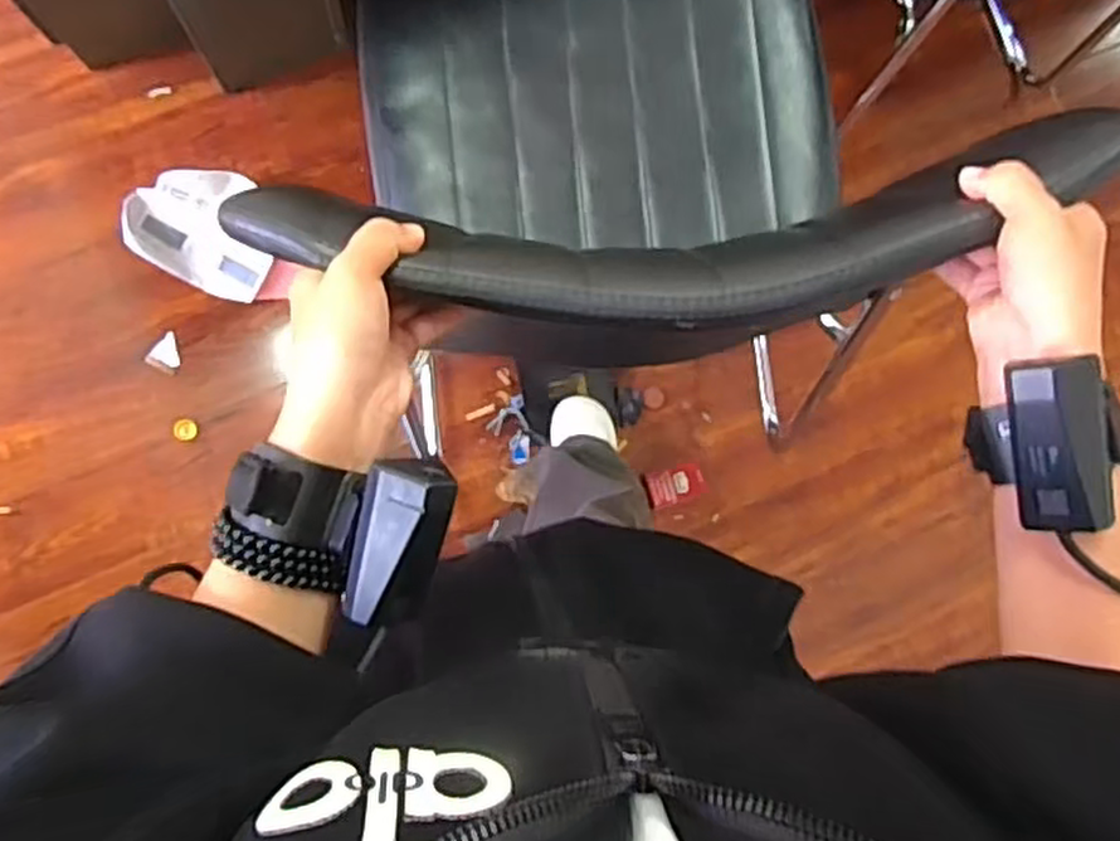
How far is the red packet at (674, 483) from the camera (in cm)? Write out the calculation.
Opposite edges: (647, 493), (704, 478)
Real size: about 8.9 cm
Size in the image = sqrt((704 - 647)^2 + (493 - 478)^2) = 59 px
Focal length: about 890 px
Distance from the camera = focal length * real size / size in the image = 890 * 8.9 / 59 = 134.3 cm
